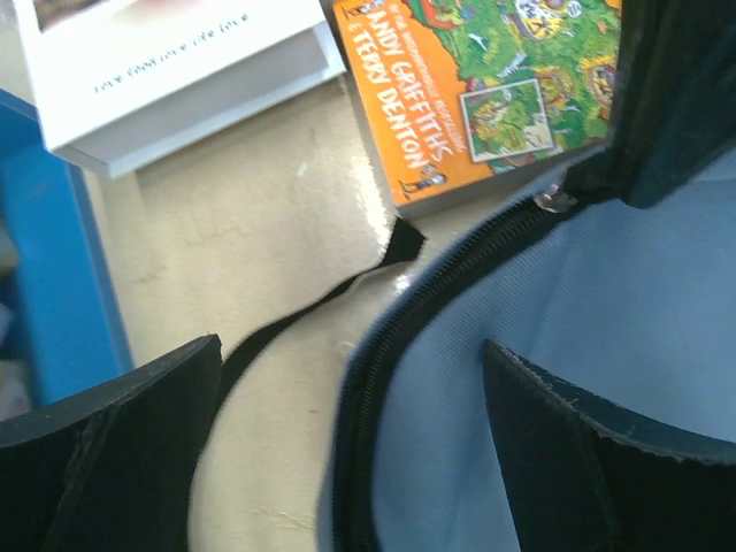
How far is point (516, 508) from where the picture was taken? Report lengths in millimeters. It's roughly 113 millimetres from the lens.
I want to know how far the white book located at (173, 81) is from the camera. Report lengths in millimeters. Roughly 212 millimetres from the viewpoint.
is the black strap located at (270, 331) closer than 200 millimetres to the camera No.
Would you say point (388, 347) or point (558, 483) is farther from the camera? Point (388, 347) is the more distant one.
